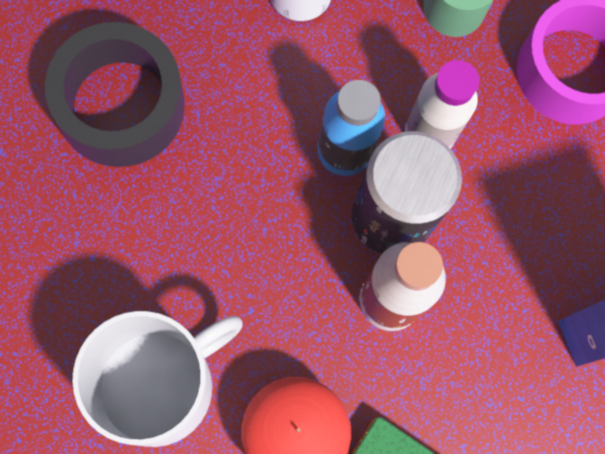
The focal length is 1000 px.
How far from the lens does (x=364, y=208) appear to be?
731mm

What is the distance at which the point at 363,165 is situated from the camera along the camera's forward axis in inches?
31.50

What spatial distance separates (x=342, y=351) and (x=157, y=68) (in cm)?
26.8

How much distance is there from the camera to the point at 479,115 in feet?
2.73

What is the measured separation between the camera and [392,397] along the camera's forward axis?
0.78m

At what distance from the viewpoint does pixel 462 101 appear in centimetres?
71.5

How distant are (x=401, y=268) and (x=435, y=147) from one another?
9.7cm

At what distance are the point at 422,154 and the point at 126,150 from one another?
0.761 ft

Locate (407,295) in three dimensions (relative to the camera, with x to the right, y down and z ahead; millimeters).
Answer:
(71, 46, 674)

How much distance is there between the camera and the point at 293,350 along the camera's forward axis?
781 millimetres

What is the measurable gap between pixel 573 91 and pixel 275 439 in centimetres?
35.6

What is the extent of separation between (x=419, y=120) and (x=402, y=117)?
2.41 inches

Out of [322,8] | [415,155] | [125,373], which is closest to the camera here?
[415,155]

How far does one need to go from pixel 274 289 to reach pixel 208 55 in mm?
205

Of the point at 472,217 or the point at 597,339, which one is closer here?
the point at 597,339

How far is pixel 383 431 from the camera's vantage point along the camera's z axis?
2.443 ft

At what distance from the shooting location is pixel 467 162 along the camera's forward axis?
823 millimetres

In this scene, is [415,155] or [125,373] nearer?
[415,155]

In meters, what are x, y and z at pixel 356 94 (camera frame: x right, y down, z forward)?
(0.038, -0.094, 0.710)

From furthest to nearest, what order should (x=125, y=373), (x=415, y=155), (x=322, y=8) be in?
1. (x=322, y=8)
2. (x=125, y=373)
3. (x=415, y=155)

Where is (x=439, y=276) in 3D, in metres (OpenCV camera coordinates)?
(0.089, 0.032, 0.653)

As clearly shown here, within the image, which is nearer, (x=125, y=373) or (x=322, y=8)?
(x=125, y=373)

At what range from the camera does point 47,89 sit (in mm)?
770
